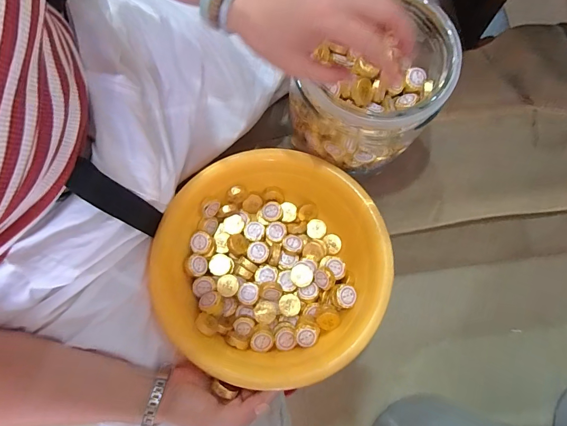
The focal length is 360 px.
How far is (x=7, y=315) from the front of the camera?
0.363 meters

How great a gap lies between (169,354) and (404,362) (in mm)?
702

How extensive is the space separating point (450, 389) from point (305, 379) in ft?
2.230

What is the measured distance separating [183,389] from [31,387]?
0.456ft

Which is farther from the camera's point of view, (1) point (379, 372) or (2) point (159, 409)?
(1) point (379, 372)

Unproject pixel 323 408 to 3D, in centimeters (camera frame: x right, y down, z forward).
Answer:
(10.3, 50.1, 91.4)

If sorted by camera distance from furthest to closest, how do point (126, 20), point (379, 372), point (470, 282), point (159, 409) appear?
point (470, 282) → point (379, 372) → point (126, 20) → point (159, 409)

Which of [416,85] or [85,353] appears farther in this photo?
[416,85]

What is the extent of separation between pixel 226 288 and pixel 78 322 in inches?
6.87

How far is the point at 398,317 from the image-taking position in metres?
0.948

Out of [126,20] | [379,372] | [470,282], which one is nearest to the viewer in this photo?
[126,20]

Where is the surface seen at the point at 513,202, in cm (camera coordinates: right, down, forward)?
(35.9, -1.7, 55.5)

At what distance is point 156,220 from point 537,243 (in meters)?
1.055

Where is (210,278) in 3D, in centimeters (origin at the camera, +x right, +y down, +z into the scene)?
(-9.9, 8.8, 48.3)

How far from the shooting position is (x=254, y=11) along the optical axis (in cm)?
28.0

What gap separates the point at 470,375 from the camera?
90.5 centimetres

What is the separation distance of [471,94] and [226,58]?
16.25 inches

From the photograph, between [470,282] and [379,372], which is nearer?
[379,372]

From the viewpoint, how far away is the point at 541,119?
59.6cm

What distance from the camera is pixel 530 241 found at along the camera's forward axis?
3.336 feet

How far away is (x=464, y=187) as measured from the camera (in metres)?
0.565

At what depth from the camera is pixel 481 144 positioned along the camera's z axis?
58.6 cm

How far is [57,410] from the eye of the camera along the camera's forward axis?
13.37 inches
